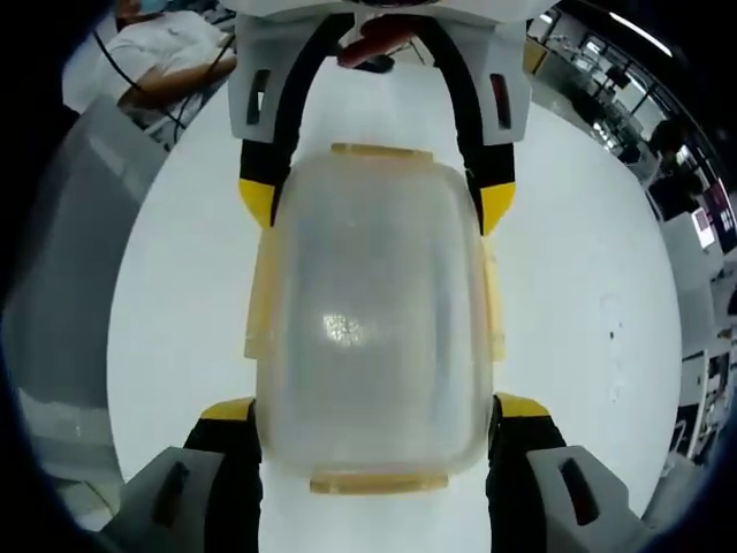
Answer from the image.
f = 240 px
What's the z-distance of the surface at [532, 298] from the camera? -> roughly 19.4 cm
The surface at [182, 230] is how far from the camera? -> roughly 18.2 cm
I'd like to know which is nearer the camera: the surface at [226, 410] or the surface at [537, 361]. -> the surface at [226, 410]
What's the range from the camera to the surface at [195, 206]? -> roughly 19.0 cm
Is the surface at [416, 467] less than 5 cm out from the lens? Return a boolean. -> false
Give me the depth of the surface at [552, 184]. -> roughly 25.2 cm
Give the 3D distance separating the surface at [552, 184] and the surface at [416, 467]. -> roughly 36.1 cm
